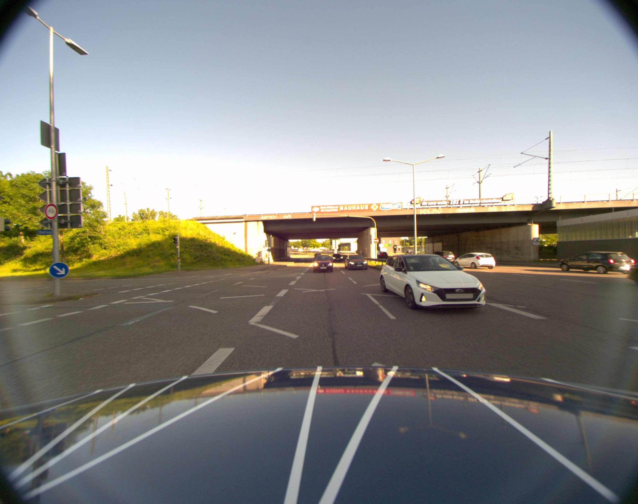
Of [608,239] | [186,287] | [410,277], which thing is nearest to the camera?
[410,277]

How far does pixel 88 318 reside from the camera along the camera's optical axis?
623 cm

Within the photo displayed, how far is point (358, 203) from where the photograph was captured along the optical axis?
2981cm

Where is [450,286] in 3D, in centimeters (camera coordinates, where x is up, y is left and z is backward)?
(-85, -348, -599)

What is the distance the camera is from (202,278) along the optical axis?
1646 cm

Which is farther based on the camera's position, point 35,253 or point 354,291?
point 35,253

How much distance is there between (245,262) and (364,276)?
59.1ft

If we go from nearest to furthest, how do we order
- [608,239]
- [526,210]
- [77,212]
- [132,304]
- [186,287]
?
1. [132,304]
2. [77,212]
3. [186,287]
4. [608,239]
5. [526,210]

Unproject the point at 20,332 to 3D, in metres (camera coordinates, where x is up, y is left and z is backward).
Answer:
(-1.81, 6.95, -5.19)

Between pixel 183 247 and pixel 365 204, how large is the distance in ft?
75.0

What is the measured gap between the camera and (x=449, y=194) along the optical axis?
46134mm

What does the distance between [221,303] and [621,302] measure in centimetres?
1264

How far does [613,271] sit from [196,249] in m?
35.3

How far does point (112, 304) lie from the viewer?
7.90m

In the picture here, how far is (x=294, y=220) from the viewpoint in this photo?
33150mm

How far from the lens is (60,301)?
7998mm

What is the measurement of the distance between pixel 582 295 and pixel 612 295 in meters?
0.92

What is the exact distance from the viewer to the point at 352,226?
32.0 m

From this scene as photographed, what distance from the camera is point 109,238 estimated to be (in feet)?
87.5

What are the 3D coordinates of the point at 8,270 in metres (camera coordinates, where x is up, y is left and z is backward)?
(-1.70, 33.27, -23.95)

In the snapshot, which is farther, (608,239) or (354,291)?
(608,239)

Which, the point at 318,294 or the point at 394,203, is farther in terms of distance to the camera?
the point at 394,203

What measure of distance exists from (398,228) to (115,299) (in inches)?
1359
